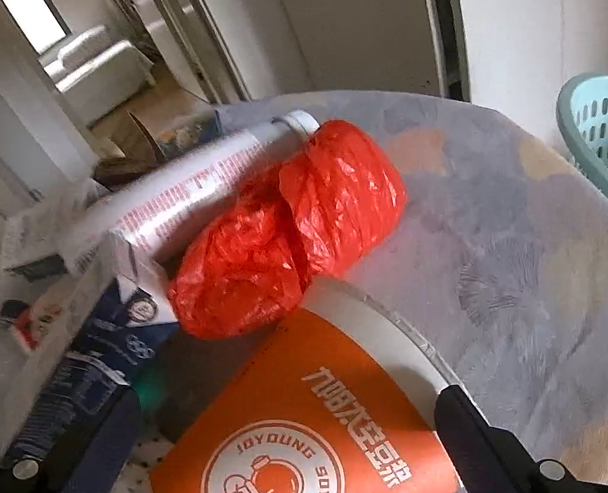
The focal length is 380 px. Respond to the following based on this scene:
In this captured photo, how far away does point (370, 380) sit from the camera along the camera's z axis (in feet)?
0.343

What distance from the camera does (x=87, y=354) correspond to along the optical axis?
13.3 cm

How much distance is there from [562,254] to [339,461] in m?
0.153

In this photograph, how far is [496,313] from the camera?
156 mm

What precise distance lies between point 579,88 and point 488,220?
23.1 cm

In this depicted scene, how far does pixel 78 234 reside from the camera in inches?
6.80

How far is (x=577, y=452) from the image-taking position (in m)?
0.105

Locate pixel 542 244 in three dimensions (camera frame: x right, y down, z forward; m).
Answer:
(0.124, -0.004, 0.169)

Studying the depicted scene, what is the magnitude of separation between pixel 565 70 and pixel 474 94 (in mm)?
365

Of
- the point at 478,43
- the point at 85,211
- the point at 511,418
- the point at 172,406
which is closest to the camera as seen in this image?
the point at 511,418

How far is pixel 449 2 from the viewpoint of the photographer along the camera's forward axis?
43.7cm

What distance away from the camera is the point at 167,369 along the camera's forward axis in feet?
0.599

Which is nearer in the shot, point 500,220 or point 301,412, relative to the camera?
point 301,412

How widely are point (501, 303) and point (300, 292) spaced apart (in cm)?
9.4

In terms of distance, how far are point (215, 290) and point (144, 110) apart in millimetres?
3272

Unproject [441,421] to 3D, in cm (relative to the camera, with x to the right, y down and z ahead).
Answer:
(4.0, 4.9, 9.5)

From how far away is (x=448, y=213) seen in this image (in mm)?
200

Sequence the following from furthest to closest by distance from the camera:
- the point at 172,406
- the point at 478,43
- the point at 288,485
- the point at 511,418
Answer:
the point at 478,43
the point at 172,406
the point at 511,418
the point at 288,485

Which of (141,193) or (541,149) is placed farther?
(541,149)

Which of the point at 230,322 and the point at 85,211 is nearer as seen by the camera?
the point at 230,322

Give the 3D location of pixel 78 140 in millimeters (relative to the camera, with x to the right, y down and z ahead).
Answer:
(-1344, -684, 1930)

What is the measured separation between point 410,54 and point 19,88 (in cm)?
210.5

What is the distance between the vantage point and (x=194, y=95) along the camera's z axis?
2704 mm
